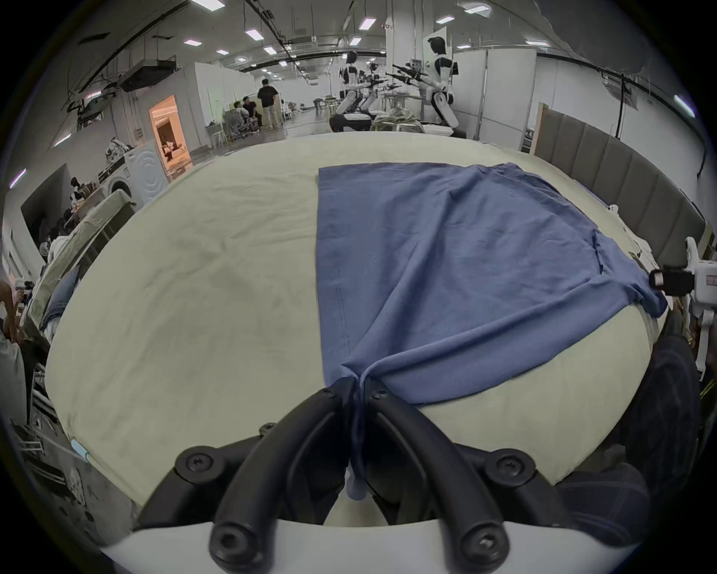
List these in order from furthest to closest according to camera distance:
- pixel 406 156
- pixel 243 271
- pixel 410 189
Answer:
pixel 406 156 → pixel 410 189 → pixel 243 271

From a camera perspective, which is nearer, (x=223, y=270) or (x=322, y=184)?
(x=223, y=270)

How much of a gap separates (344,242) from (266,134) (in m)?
6.362

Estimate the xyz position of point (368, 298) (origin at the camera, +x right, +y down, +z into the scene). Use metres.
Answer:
(0.008, 0.008, 0.178)

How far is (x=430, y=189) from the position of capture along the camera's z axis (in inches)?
12.18

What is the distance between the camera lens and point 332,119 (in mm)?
2924

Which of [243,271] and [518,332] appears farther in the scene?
[243,271]

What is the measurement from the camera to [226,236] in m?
0.251

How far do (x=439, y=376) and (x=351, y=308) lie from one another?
8.8 cm

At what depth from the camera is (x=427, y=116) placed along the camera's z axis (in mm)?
3507

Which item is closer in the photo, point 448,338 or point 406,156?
point 448,338

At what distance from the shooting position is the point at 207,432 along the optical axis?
0.341ft

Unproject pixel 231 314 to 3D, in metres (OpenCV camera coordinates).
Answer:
(-0.116, 0.024, 0.170)

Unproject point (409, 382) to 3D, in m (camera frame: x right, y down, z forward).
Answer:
(0.036, 0.069, 0.142)

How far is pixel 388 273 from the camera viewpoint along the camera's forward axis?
194 mm

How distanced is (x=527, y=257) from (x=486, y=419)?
22.3 centimetres

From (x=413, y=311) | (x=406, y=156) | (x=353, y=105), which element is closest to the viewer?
(x=413, y=311)

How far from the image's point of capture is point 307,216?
0.265 metres

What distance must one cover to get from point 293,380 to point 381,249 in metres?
0.147

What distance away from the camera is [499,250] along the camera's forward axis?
23.4cm

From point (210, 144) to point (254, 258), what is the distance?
24.717 ft

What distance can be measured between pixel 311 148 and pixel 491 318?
2.230 ft

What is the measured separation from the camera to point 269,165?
18.47 inches
